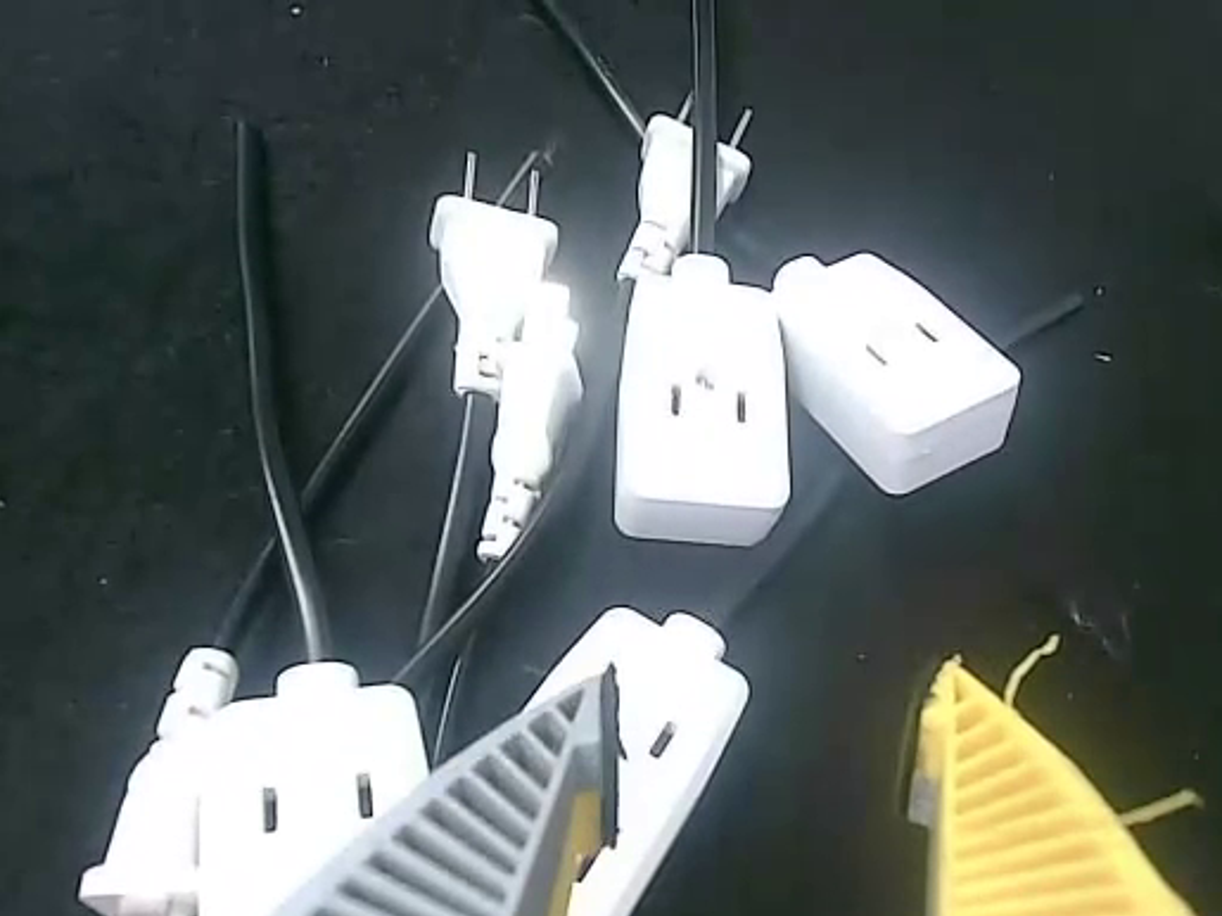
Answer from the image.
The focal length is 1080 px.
Query: checking depth order, the square socket near (698, 416) or the white socket block nearer the camera?
Result: The white socket block
Query: So how long's the angled socket near (900, 366)? Measure in meters.
Result: 0.059 m
Query: How much distance separates the camera from the loose plug? Measure in meters.
Result: 0.213 m
Query: What distance separates the angled socket near (900, 366) from the camera? Measure in meters.
Result: 0.207 m
Query: Is the angled socket near (900, 366)'s width under 0.02 m?
Result: No
